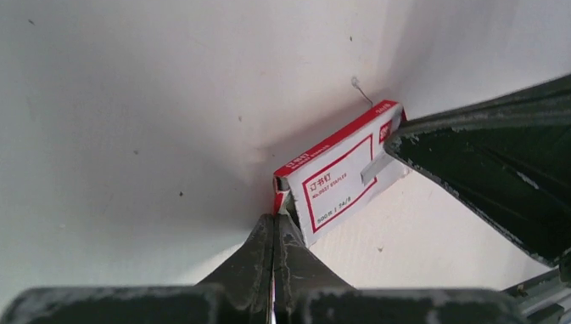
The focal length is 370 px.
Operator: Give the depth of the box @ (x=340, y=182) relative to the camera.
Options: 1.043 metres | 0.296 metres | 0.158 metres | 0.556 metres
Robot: 0.158 metres
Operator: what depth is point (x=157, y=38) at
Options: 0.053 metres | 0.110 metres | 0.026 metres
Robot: 0.110 metres
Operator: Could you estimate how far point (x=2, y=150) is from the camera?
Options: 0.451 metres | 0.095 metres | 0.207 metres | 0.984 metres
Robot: 0.095 metres
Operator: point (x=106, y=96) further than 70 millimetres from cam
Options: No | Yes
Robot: Yes
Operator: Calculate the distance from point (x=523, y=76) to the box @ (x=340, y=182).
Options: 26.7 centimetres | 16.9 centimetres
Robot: 16.9 centimetres
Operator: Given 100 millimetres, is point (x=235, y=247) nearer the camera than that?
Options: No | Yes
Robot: No
